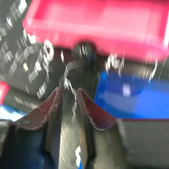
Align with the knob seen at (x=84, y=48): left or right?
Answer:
Relative to my fingers, the knob seen at (x=84, y=48) is on my right.
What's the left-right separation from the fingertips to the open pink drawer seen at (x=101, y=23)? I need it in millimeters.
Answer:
Lining my fingers up with the open pink drawer seen at (x=101, y=23) takes a sideways move of 46 millimeters to the right.
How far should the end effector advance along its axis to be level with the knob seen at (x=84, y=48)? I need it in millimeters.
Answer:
Looking down the gripper's axis, the fingertips are behind the knob seen at (x=84, y=48) by 68 millimeters.
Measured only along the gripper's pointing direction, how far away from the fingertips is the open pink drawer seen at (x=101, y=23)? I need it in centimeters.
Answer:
Only counting the approach direction, the open pink drawer seen at (x=101, y=23) is forward of the fingertip plane by 11.5 centimeters.
